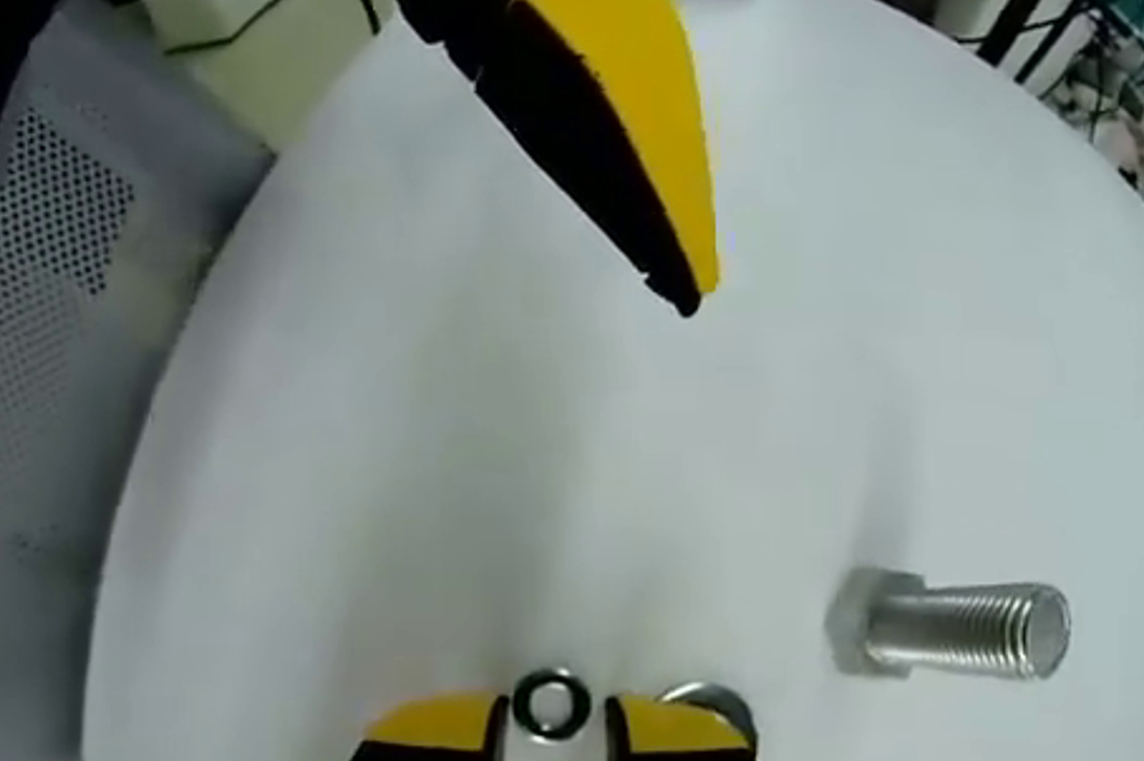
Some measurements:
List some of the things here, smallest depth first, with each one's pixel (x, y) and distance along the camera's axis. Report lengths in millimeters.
silver metal washer: [734, 709], 120 mm
silver metal washer: [525, 711], 122 mm

